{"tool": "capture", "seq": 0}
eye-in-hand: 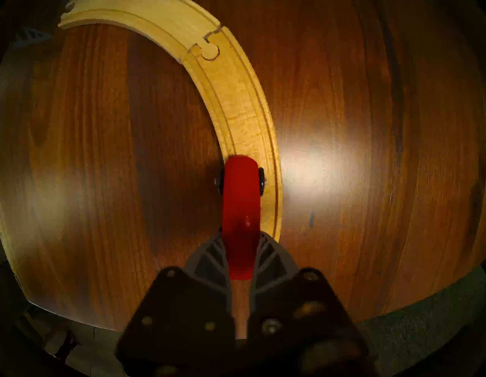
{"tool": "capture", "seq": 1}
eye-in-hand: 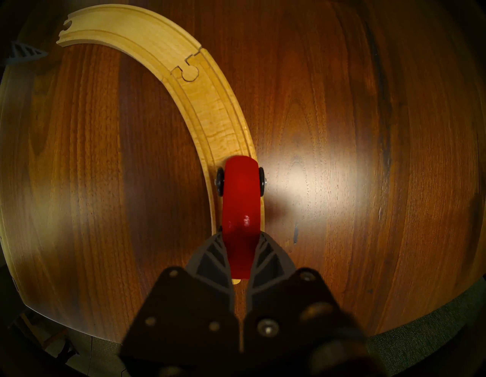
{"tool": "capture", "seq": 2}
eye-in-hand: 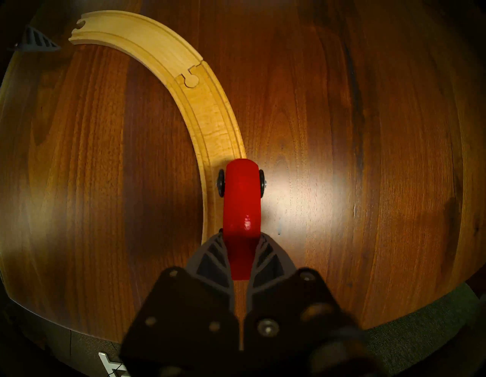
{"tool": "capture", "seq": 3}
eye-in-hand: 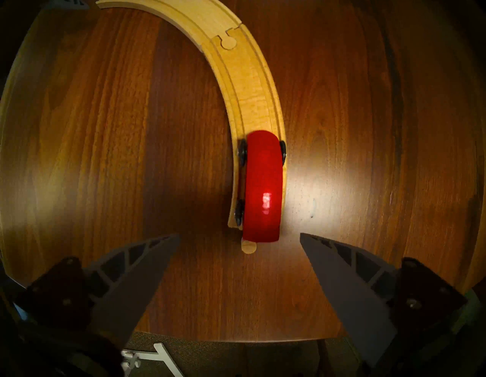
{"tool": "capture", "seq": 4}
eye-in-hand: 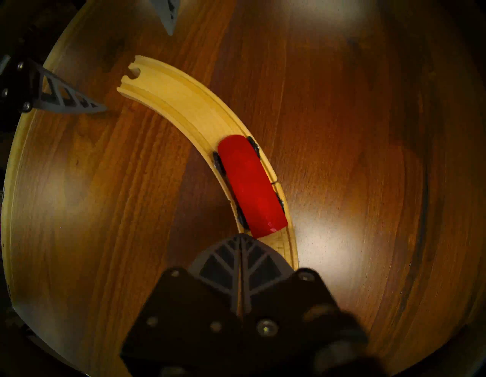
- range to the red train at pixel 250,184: 0.116 meters
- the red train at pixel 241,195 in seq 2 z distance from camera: 0.113 meters
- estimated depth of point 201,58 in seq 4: 0.158 meters
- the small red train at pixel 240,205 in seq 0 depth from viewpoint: 0.108 meters
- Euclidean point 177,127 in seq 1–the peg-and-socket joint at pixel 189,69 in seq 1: 0.043 meters
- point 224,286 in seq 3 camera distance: 0.154 meters
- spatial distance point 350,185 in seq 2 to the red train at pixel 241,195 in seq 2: 0.120 meters
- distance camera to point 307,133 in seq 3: 0.146 meters
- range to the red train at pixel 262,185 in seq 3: 0.115 meters
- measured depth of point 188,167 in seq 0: 0.142 meters
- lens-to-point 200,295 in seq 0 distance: 0.065 meters
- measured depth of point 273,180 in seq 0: 0.134 meters
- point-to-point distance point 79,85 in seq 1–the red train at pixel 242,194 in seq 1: 0.178 meters
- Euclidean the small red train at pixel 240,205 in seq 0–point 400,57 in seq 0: 0.189 meters
